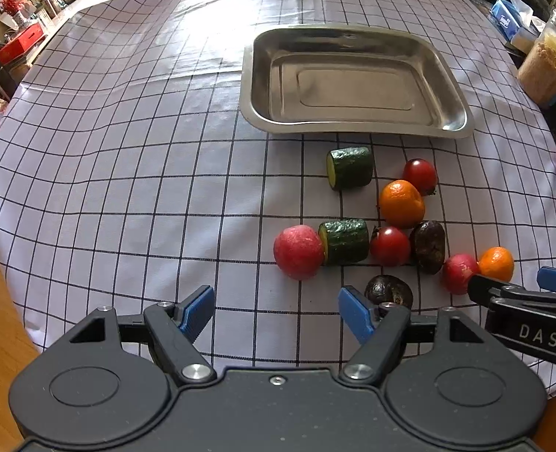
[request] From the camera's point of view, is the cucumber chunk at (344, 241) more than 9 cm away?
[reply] Yes.
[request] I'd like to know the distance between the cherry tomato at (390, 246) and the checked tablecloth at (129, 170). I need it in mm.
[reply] 273 mm.
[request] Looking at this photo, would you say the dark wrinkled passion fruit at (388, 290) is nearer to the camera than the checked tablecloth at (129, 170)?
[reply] Yes.
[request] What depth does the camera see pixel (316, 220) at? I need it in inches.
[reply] 9.5 in.
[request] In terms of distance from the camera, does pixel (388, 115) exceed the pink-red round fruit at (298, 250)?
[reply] Yes.
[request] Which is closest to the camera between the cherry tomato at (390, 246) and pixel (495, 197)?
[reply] The cherry tomato at (390, 246).
